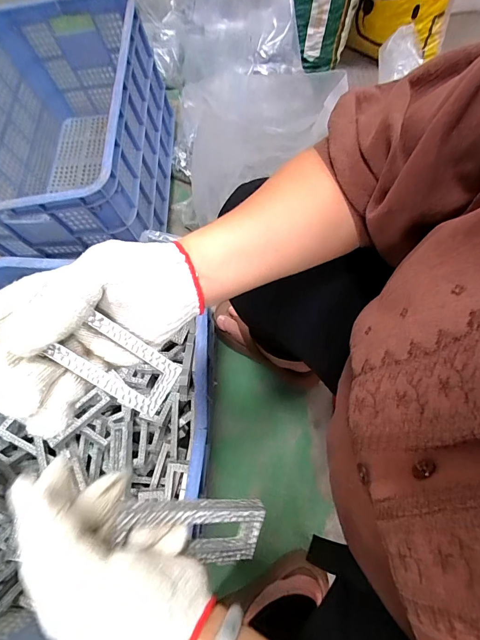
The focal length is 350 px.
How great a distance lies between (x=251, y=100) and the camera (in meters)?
0.809

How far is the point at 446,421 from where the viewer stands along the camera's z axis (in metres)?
0.187

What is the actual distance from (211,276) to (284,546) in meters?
0.605

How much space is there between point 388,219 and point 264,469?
59.4cm

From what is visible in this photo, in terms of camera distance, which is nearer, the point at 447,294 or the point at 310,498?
the point at 447,294

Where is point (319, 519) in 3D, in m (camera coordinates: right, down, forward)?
(0.154, 0.379, 0.689)

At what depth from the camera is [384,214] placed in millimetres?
252

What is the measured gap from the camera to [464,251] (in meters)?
0.195

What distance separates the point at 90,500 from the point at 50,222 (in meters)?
0.528

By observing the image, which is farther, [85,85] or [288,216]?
[85,85]

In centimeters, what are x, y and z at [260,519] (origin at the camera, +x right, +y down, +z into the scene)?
(1.6, 15.4, 27.9)

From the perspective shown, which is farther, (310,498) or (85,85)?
(85,85)

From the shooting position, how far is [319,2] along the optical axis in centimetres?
82.2

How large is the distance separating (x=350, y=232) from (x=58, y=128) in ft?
3.208

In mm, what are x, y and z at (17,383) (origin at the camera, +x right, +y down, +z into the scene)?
(-140, 39, 224)

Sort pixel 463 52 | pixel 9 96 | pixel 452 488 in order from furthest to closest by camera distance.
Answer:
pixel 9 96 → pixel 463 52 → pixel 452 488

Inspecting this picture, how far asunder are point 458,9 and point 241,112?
37.06 inches

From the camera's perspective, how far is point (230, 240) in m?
0.275

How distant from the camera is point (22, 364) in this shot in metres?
0.229

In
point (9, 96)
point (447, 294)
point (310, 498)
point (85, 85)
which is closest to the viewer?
point (447, 294)

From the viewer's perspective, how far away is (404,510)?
190 millimetres

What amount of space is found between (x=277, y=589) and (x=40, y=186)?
3.239ft

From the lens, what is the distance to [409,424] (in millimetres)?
210
